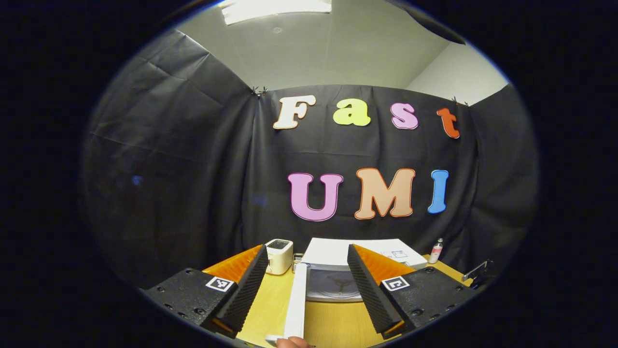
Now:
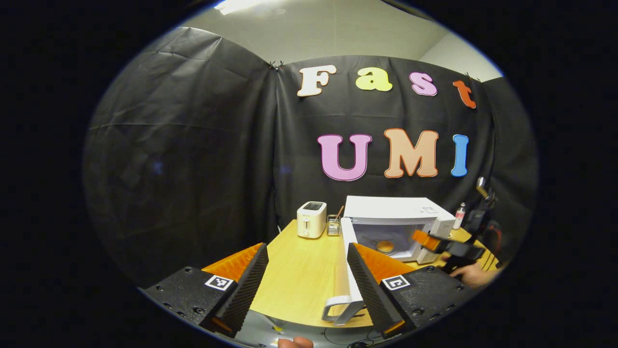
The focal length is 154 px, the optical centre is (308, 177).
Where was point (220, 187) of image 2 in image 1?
[184, 217]
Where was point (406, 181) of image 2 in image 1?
[378, 222]
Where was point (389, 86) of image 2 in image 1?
[367, 120]
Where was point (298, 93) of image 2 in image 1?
[274, 125]
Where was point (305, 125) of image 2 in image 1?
[278, 160]
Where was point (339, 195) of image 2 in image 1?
[307, 234]
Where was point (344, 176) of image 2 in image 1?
[313, 216]
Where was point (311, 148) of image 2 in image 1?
[281, 185]
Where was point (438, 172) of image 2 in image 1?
[413, 211]
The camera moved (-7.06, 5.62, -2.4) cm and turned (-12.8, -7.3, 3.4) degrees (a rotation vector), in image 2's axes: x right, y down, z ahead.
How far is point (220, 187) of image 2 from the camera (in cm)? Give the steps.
Match in image 1: (184, 217)
Lens distortion: too large to triangulate
Depth ≈ 60.4 cm
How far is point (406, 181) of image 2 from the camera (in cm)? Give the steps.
Match in image 1: (378, 222)
Lens distortion: too large to triangulate
Depth ≈ 73.9 cm
